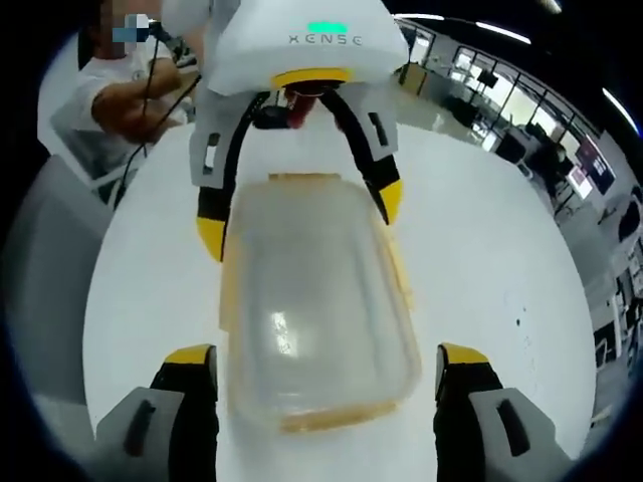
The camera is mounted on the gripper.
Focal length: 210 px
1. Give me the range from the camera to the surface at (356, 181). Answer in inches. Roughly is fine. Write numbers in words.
Eleven inches.
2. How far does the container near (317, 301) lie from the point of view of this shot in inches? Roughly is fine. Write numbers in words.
Seven inches.
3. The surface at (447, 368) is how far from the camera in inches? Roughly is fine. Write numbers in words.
Three inches.
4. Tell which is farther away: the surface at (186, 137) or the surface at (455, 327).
The surface at (186, 137).
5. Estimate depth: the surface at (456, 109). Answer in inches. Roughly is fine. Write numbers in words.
One hundred eighteen inches.
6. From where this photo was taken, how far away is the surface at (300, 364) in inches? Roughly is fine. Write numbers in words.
Six inches.
